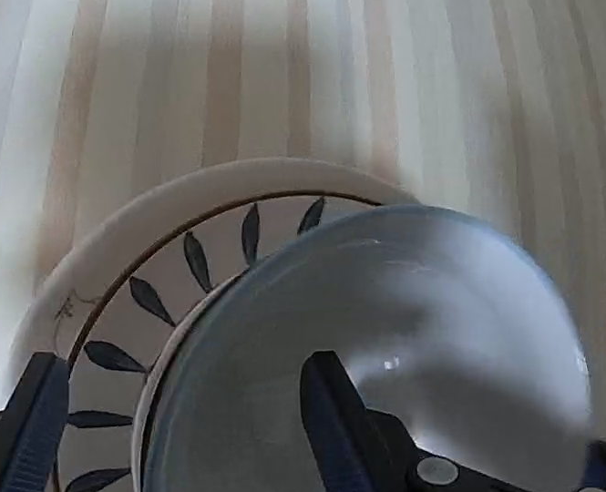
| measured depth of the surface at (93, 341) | 6.4 inches |
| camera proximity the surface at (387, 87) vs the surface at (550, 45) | the surface at (387, 87) |
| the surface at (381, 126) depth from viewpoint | 10.5 inches |
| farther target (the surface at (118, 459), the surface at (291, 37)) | the surface at (291, 37) |
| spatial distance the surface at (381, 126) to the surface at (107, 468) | 7.6 inches |
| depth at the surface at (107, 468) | 6.4 inches |
